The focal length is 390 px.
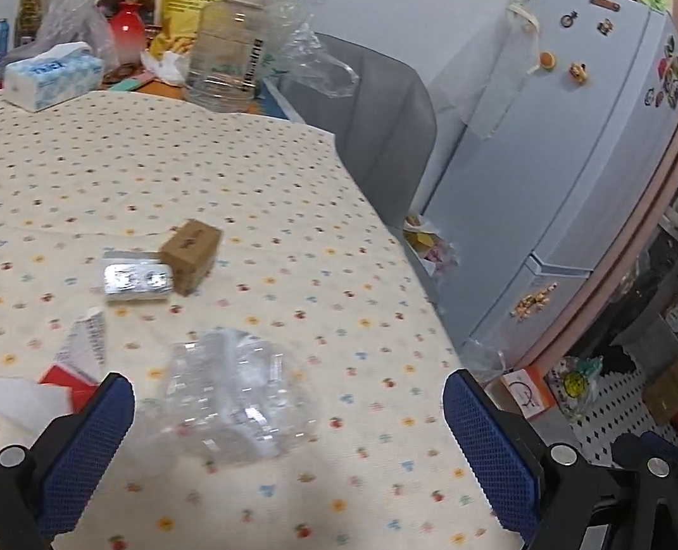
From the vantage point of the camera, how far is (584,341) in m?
1.65

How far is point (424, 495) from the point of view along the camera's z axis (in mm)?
205

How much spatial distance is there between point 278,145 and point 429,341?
358 mm

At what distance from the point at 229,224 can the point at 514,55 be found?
1170 millimetres

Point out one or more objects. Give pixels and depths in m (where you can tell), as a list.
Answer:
- crumpled clear plastic wrapper [237, 399]
- dotted tabletop [97, 178]: 0.312 m

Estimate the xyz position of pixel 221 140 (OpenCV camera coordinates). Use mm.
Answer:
(-151, -178, 473)

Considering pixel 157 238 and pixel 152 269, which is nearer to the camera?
pixel 152 269

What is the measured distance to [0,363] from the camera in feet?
0.50

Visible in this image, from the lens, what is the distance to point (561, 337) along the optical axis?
4.575ft

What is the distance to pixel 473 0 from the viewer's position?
0.97 m

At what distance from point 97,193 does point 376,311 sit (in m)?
0.27

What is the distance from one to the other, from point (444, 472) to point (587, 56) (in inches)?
45.62

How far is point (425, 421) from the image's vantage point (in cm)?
25.1

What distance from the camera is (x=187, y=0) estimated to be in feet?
1.96

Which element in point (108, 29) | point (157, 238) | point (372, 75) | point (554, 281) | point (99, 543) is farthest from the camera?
point (554, 281)

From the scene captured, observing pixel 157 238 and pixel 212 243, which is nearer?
pixel 212 243

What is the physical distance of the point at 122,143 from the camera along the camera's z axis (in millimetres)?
379

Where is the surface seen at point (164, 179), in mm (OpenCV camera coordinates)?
(-171, -96, 350)
